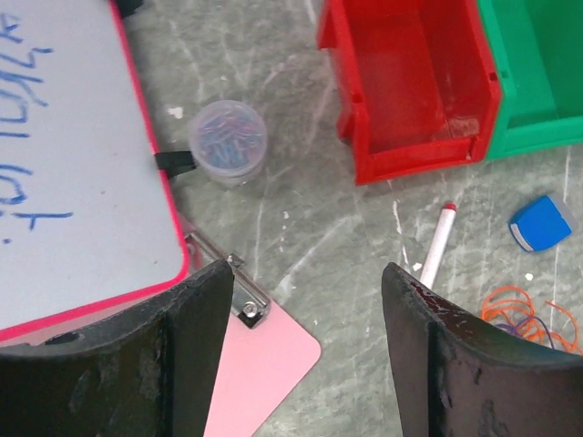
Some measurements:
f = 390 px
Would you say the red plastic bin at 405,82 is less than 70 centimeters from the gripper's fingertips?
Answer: yes
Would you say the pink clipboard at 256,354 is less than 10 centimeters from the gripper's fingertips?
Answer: no
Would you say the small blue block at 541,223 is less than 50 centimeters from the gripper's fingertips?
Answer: yes
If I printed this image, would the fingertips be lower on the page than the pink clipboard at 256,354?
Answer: no
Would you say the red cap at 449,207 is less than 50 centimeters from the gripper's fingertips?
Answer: yes
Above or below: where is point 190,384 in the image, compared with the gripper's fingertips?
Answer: below
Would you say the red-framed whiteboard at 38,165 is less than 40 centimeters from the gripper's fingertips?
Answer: yes
